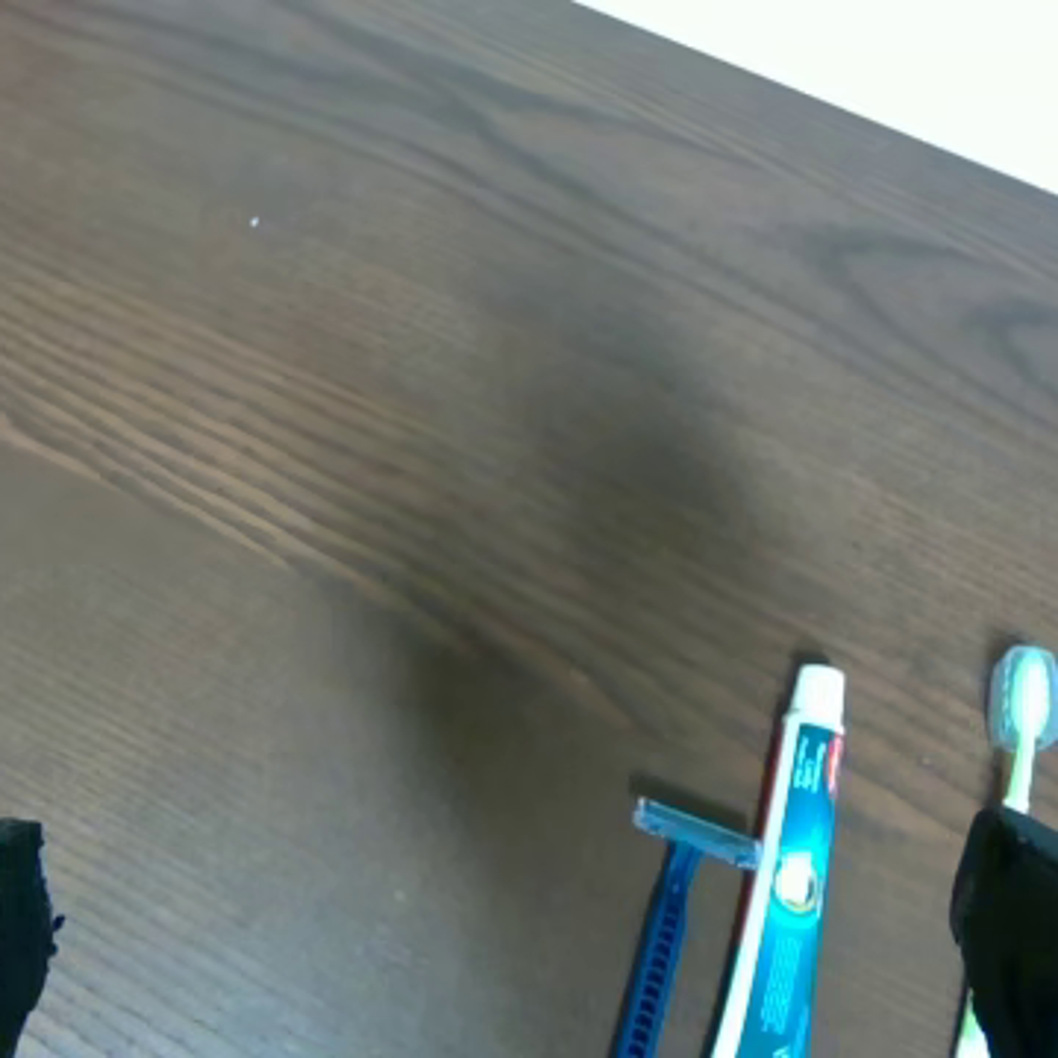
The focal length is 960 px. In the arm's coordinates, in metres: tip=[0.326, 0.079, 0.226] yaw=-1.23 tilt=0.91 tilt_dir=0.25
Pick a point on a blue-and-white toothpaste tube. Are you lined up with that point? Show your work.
Blue-and-white toothpaste tube: pixel (780, 936)
Spot straight below the gripper: (385, 948)
Error right in the image ≈ 0.127 m
Error up in the image ≈ 0.005 m
Image right, in the arm's axes = (cos(yaw), sin(yaw)) = (cos(-1.23), sin(-1.23)) = (0.334, -0.942)
Image up, in the arm's axes = (-sin(yaw), cos(yaw)) = (0.942, 0.334)
Move = error right × image right + error up × image up = 0.127 × (0.334, -0.942) + 0.005 × (0.942, 0.334) = (0.047, -0.118) m
Goal = tip + move = (0.326, 0.079) + (0.047, -0.118) = (0.373, -0.039) m
Length of the move = √(0.047² + (-0.118)²) = 0.127 m
Lined up (within 0.02 m)? 0.127 ≥ 0.02, so no
